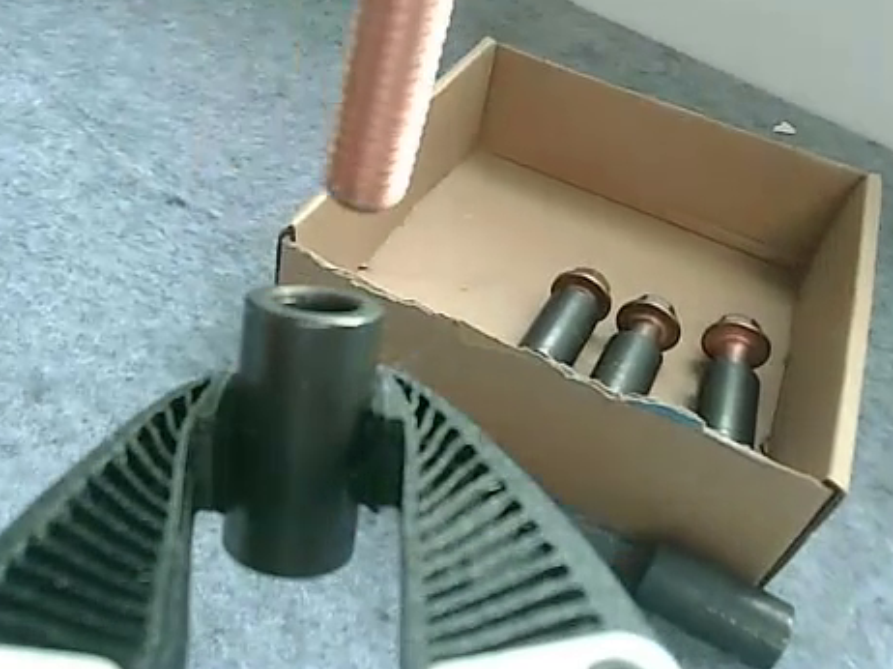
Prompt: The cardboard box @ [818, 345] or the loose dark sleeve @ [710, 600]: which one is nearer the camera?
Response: the loose dark sleeve

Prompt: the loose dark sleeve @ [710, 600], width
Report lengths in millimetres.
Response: around 17 mm

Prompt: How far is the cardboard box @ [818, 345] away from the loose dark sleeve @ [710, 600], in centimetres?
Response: around 9 cm

